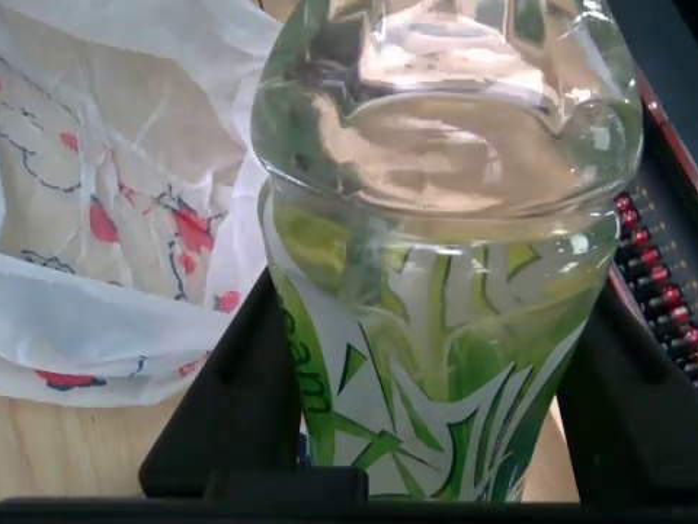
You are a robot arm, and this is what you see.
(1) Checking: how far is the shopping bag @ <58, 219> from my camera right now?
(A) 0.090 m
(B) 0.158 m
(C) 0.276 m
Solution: (C) 0.276 m
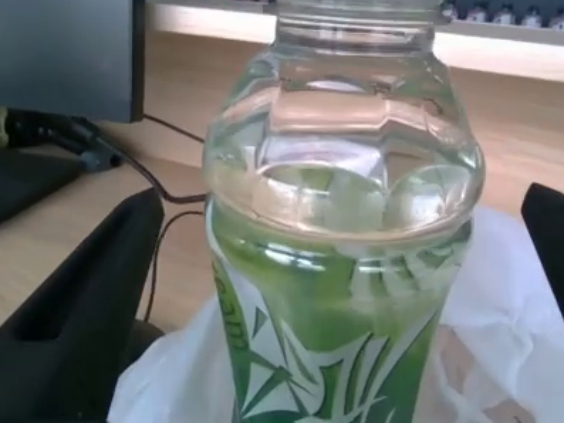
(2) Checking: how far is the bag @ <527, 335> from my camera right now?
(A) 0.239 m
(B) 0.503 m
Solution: (A) 0.239 m
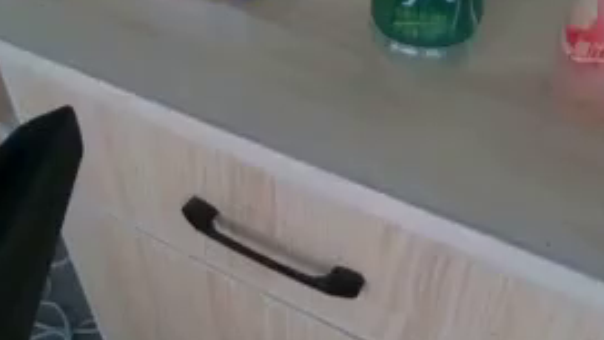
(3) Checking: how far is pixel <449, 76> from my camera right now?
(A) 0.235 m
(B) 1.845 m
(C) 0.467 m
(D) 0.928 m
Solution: (C) 0.467 m
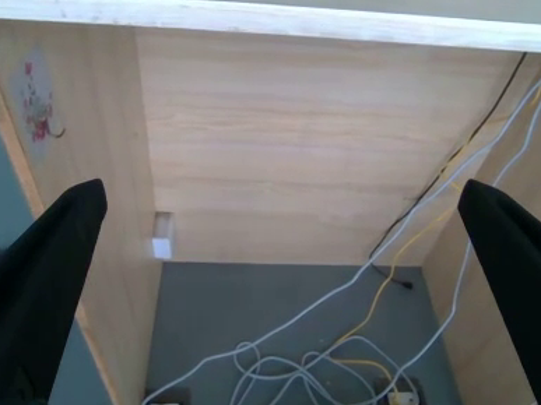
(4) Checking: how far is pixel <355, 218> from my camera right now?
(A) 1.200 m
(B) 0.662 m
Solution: (A) 1.200 m
